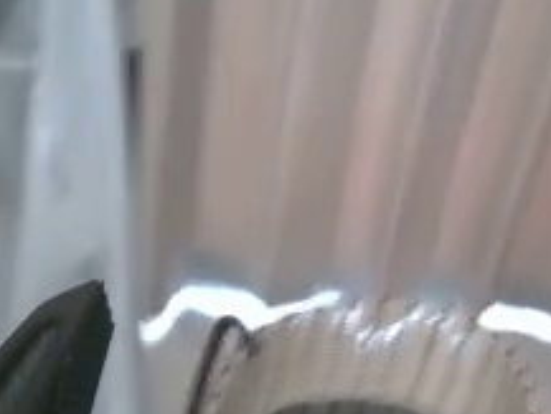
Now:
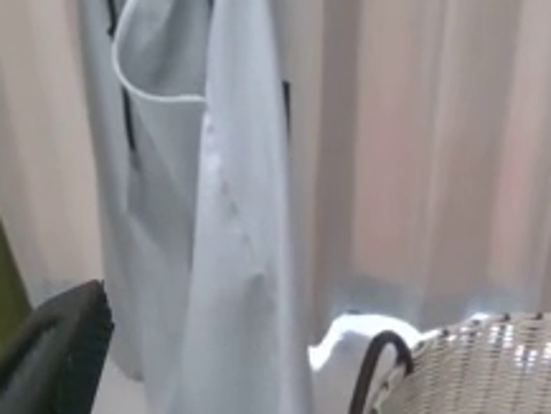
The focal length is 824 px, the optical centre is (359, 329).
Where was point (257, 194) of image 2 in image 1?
[94, 168]
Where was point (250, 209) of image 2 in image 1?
[85, 184]
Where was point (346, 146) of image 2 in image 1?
[195, 116]
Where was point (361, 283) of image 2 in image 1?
[205, 257]
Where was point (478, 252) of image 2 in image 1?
[325, 233]
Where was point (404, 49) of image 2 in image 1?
[259, 22]
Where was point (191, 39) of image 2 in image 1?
out of view
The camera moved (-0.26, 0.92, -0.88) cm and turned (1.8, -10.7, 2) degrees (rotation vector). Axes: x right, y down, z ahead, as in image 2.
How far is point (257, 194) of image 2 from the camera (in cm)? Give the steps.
Match in image 1: (94, 168)
Lens distortion: small
Corrected for the turn = (94, 168) rotated by (-1.8, 10.7, -2) degrees = (252, 207)
Disparity in y = 207 − 194 = 13 px
Pixels from centre = 207 − 329 = -122 px
Depth = (focal length × move down − pixels from centre × move ahead) / disparity = (824 × 0.92 − (-122) × (-0.88)) / 13 = (758.08 − 107.36) / 13 = 650.72 / 13 = 50.1 cm
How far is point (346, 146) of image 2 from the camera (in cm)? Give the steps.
Match in image 1: (195, 116)
Lens distortion: small
Corrected for the turn = (195, 116) rotated by (-1.8, 10.7, -2) degrees = (345, 150)
Disparity in y = 150 − 146 = 4 px, too small to triangulate
Depth ≈ 139.1 cm
